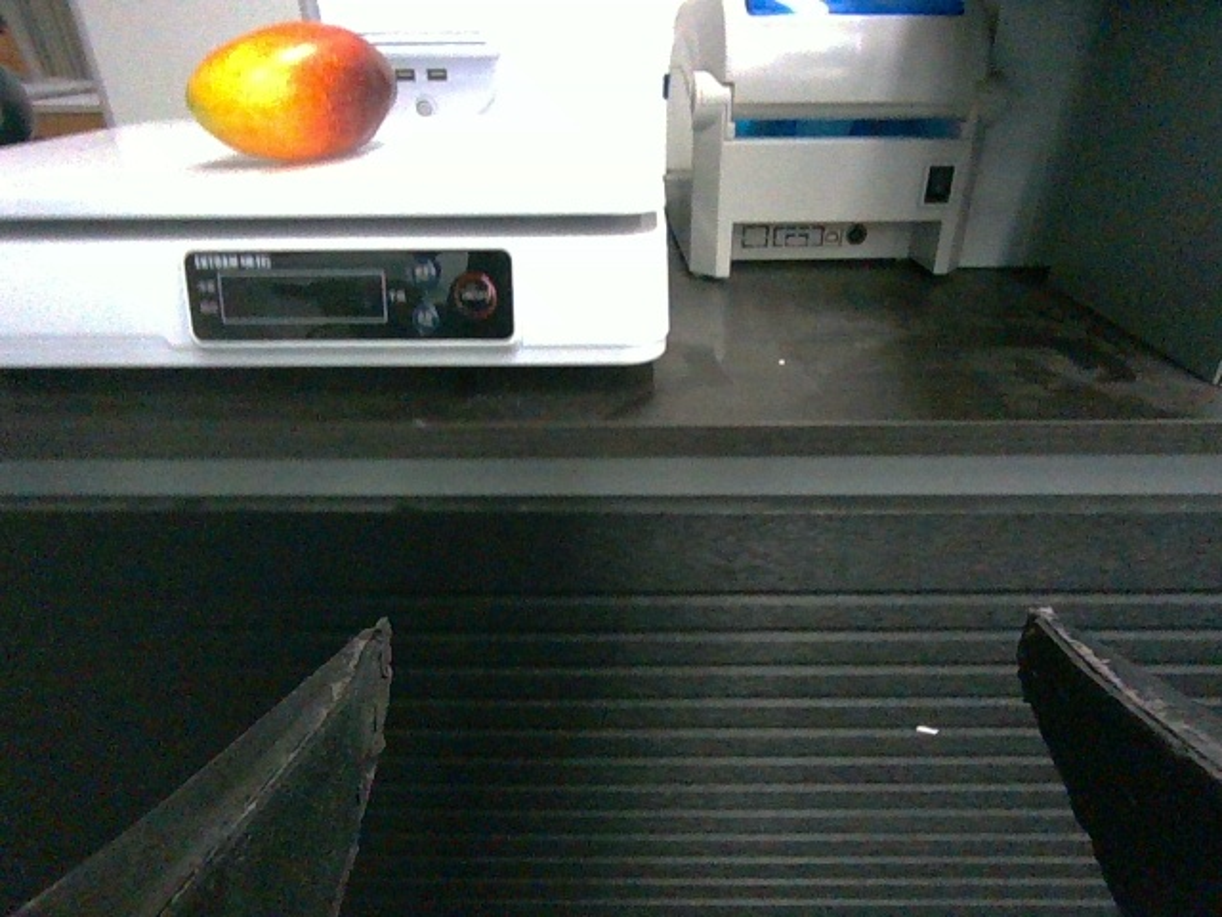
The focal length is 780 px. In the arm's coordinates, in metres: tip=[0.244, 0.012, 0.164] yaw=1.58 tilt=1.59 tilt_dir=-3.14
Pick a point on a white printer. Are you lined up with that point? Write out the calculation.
White printer: at (831, 136)
Spot straight below the gripper: below the picture
Offset right in the picture ≈ 0.108 m
Offset up in the picture ≈ 0.416 m
Picture right, in the arm's axes = (cos(yaw), sin(yaw)) = (cos(1.58), sin(1.58)) = (-0.009, 1.000)
Picture up, in the arm's axes = (-sin(yaw), cos(yaw)) = (-1.000, -0.009)
Move = offset right · picture right + offset up · picture up = 0.108 · (-0.009, 1.000) + 0.416 · (-1.000, -0.009) = (-0.417, 0.104) m
New position = tip + move = (0.244, 0.012) + (-0.417, 0.104) = (-0.173, 0.116) m
Length of the move = √((-0.417)² + 0.104²) = 0.430 m
Lined up (within 0.02 m)? 0.430 ≥ 0.02, so no
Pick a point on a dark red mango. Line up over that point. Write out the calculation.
Dark red mango: at (289, 88)
Spot straight below the gripper: below the picture
Offset right in the picture ≈ -0.156 m
Offset up in the picture ≈ 0.288 m
Picture right, in the arm's axes = (cos(yaw), sin(yaw)) = (cos(1.58), sin(1.58)) = (-0.009, 1.000)
Picture up, in the arm's axes = (-sin(yaw), cos(yaw)) = (-1.000, -0.009)
Move = offset right · picture right + offset up · picture up = -0.156 · (-0.009, 1.000) + 0.288 · (-1.000, -0.009) = (-0.287, -0.159) m
New position = tip + move = (0.244, 0.012) + (-0.287, -0.159) = (-0.043, -0.147) m
Length of the move = √((-0.287)² + (-0.159)²) = 0.328 m
Lined up to begin with (within 0.02 m)? 0.328 ≥ 0.02, so no
